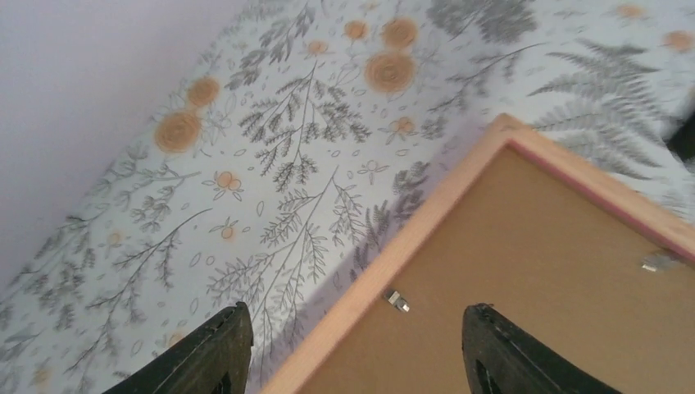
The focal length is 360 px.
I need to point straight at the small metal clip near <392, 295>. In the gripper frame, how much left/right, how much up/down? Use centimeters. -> 2 to the right; 8 down
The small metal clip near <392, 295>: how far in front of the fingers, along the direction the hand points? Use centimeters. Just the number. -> 10
